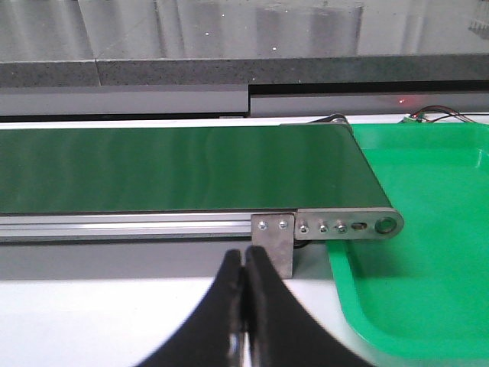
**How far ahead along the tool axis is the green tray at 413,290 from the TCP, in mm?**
156

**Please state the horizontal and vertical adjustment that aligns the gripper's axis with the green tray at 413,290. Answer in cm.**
13.4 to the right, then 12.3 down

